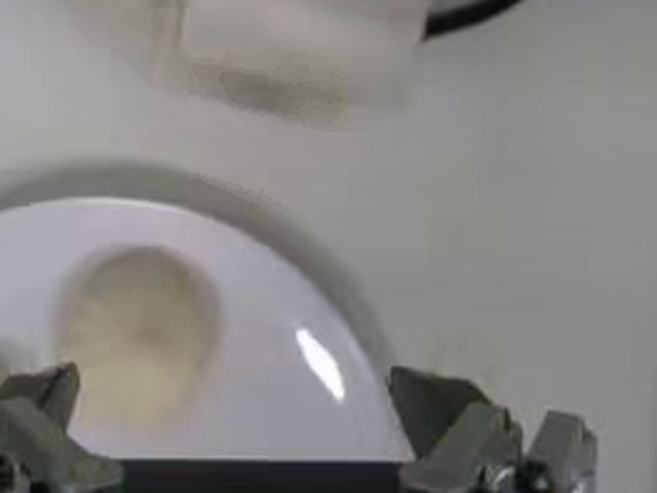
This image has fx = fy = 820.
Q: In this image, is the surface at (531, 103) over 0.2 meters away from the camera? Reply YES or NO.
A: YES
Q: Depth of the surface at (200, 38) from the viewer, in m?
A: The camera is 0.291 meters from the surface at (200, 38).
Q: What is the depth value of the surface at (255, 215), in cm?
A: 42.1 centimeters.
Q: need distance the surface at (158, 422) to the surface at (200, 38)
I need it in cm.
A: It comes to 19.8 centimeters.
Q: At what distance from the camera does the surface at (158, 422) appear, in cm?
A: It's roughly 39.9 centimeters from the lens.
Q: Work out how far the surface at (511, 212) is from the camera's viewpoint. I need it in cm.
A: It's roughly 46.8 centimeters from the lens.
